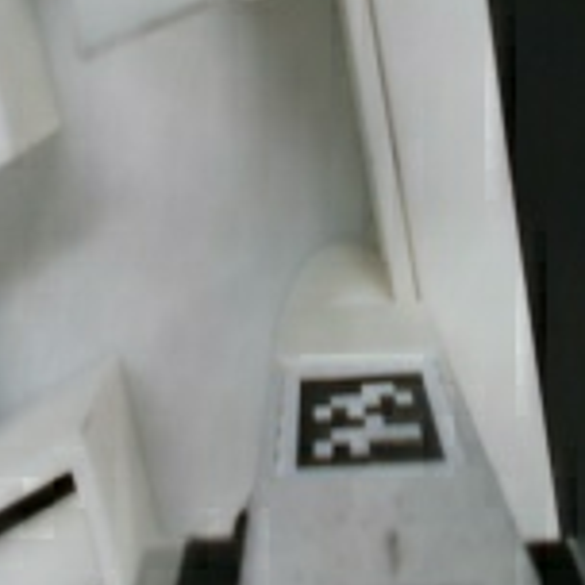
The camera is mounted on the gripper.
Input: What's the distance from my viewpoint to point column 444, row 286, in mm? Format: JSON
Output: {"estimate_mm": 124}
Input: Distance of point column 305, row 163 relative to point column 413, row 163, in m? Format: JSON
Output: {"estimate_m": 0.034}
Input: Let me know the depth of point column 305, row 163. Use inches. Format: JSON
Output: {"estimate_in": 5.7}
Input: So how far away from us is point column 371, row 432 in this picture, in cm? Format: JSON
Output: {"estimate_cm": 7.9}
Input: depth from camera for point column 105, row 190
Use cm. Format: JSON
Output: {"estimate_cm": 14.7}
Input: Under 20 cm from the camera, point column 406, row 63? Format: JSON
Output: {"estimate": true}
